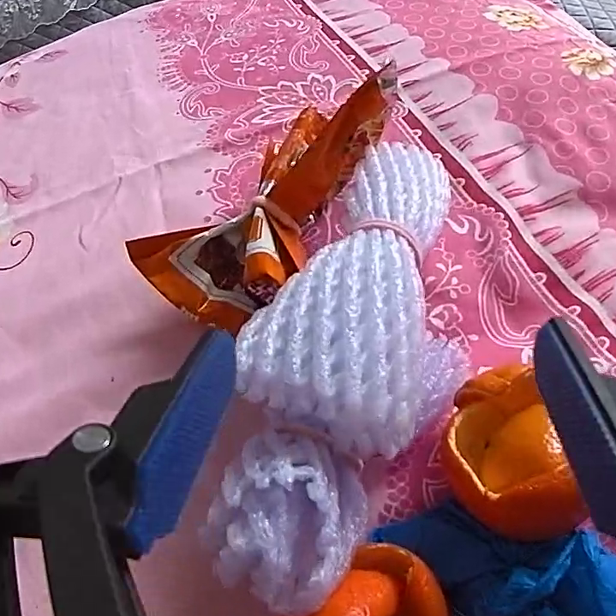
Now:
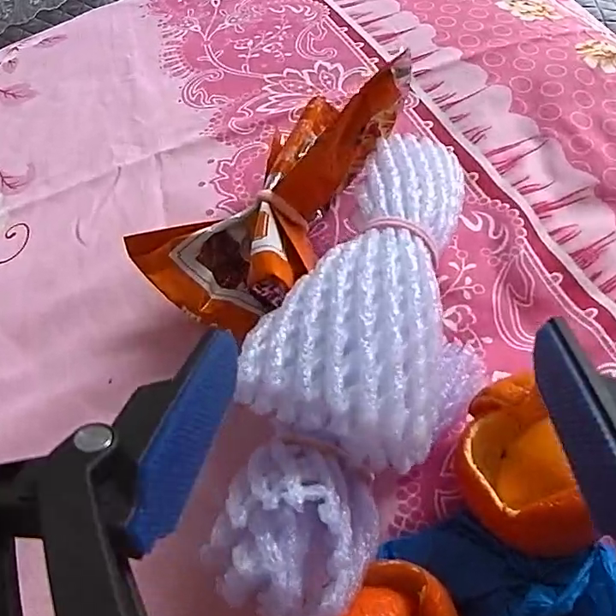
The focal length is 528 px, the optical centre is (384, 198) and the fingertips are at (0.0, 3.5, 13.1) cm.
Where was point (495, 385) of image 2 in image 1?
[479, 378]
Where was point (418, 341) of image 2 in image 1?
[400, 332]
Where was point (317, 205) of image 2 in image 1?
[309, 210]
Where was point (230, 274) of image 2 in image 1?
[226, 276]
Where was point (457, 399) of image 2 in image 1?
[442, 391]
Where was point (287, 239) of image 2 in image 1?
[280, 241]
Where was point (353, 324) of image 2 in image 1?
[339, 316]
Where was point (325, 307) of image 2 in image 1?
[314, 301]
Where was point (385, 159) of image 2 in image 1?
[372, 166]
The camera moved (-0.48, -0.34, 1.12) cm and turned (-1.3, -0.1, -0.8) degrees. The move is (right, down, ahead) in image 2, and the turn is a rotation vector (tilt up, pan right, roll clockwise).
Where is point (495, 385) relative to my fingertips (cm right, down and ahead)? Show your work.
In image 1: (479, 378)
Lens distortion: too large to triangulate
Depth ~ 17.0 cm
Right of the camera ~ 3.8 cm
Down from the camera ~ 6.4 cm
From the fingertips = (right, down, depth) - fingertips = (3.8, 6.4, 17.0) - (0.0, 3.5, 13.1) = (3.8, 2.9, 3.9) cm
Between the fingers? no
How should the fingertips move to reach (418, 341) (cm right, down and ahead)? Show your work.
In image 1: (400, 332)
Lens distortion: small
Corrected for the turn = (400, 332) rotated by (1.3, 0.1, 0.8) degrees = (399, 320)
Parallax in y = 320 - 341 = -21 px
Pixels from centre = 320 - 198 = 122 px
Depth = (focal length * move down - pixels from centre * move ahead) / parallax = (528 * (-0.34) - 122 * 1.12) / (-21) = (-179.52 - 136.64) / (-21) = -316.16 / (-21) = 15.1 cm
Right of the camera = (x - centre x) * depth / focal length = (418 - 384) * 15.1 / 528 = 1.0 cm
Down from the camera = (y - centre y) * depth / focal length = (341 - 198) * 15.1 / 528 = 4.1 cm
From the fingertips = (right, down, depth) - fingertips = (1.0, 4.1, 15.1) - (0.0, 3.5, 13.1) = (1.0, 0.6, 2.0) cm
Between the fingers? no
